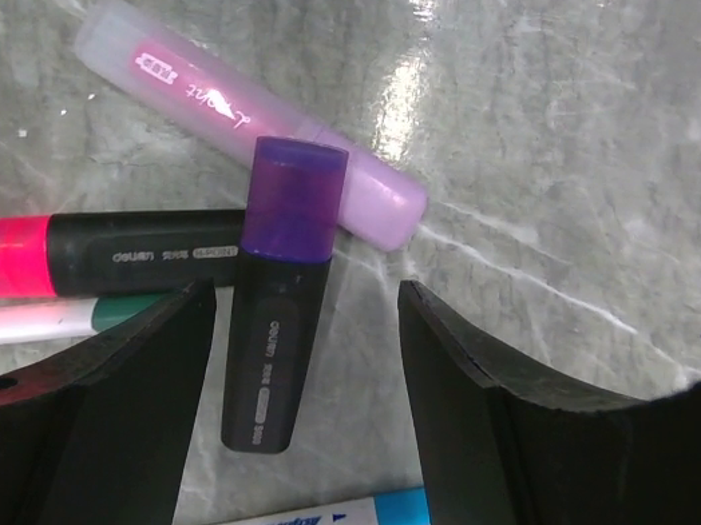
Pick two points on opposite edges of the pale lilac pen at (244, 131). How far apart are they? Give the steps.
Physical size ≈ 2.2 cm
Endpoints: (230, 155), (269, 93)
Size in the image = √((269 - 230)² + (155 - 93)²) = 73 px
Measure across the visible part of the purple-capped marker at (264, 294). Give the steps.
Physical size ≈ 2.6 cm
Endpoints: (235, 290), (320, 304)
Size in the image = √((320 - 235)² + (304 - 290)²) = 86 px
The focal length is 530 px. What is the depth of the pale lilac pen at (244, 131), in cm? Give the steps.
Depth = focal length · physical size / size in the image = 530 · 2.2 / 73 = 16.0 cm
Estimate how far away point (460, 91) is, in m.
0.17
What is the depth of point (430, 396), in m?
0.10
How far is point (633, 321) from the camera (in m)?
0.18
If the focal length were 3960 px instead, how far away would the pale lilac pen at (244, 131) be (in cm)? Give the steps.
Depth = focal length · physical size / size in the image = 3960 · 2.2 / 73 = 119.3 cm
